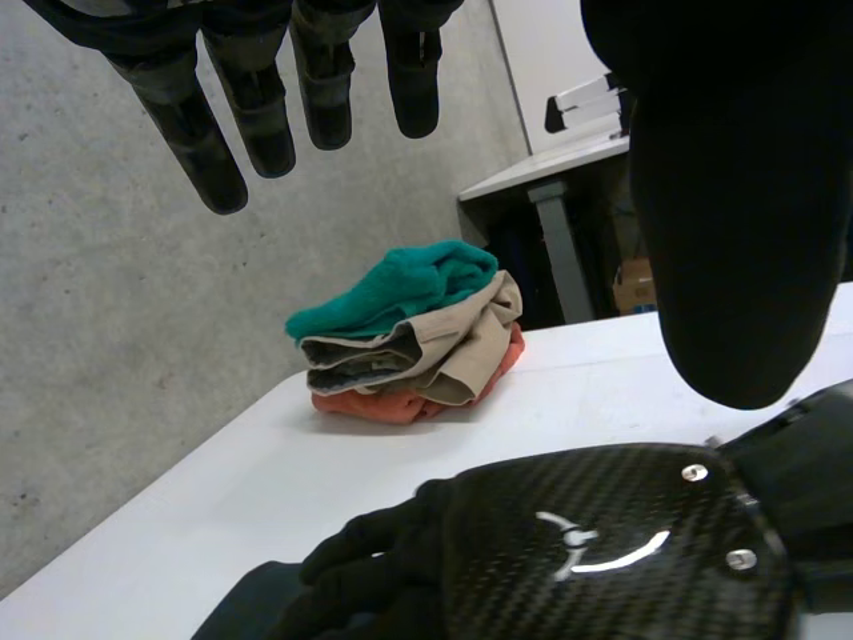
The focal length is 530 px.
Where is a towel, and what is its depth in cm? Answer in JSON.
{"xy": [397, 407], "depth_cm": 55.3}
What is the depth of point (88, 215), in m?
0.662
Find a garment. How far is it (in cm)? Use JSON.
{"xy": [475, 323], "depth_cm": 55.6}
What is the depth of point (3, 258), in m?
0.572
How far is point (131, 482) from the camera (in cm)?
65.7
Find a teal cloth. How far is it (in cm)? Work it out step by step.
Pixel: (416, 280)
Opposite edges: (378, 264), (402, 321)
Apparent size = √((402 - 378)² + (321 - 264)²) = 62 px
Actual size ≈ 6.0 cm
Depth = focal length × actual size / apparent size = 530 × 6.0 / 62 = 51.3 cm
